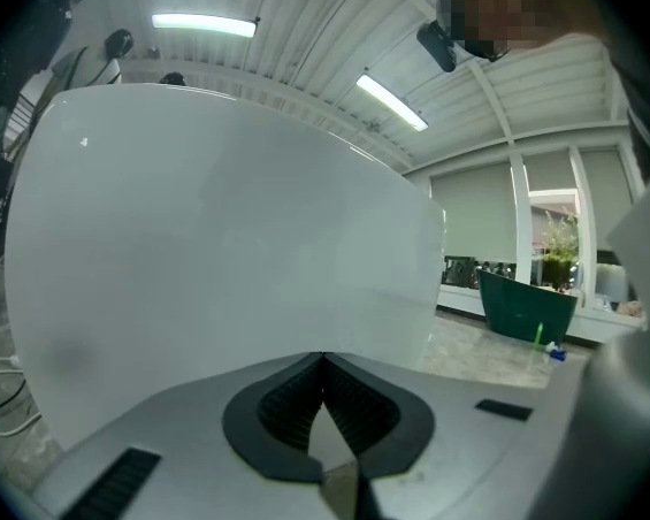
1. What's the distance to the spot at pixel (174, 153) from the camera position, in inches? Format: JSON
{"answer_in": 4.9}
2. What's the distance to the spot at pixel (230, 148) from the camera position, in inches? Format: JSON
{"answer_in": 5.9}
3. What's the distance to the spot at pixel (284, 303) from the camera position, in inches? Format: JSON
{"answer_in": 7.3}
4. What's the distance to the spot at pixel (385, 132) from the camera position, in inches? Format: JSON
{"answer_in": 104.2}
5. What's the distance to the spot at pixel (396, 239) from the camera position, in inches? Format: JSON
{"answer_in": 10.2}
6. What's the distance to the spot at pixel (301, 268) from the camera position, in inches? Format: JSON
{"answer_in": 7.6}
